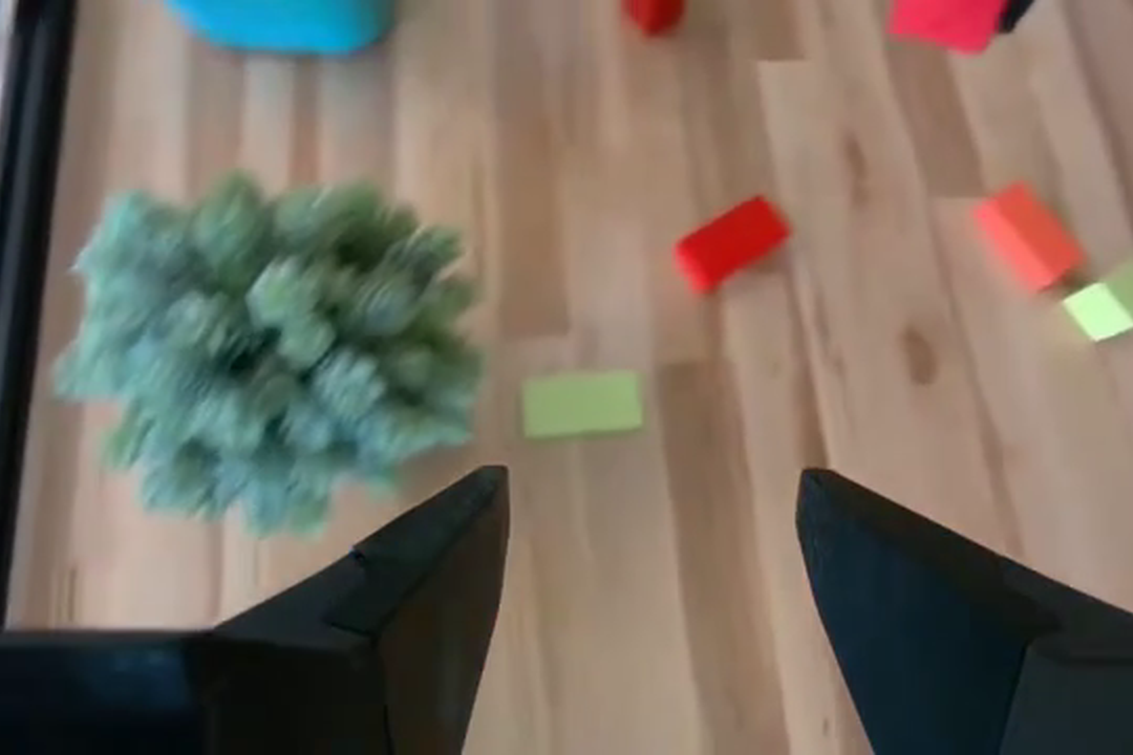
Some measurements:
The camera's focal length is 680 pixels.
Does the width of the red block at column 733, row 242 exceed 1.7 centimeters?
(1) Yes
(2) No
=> (1)
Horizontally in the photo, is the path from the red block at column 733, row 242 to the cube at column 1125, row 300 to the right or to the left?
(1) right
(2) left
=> (1)
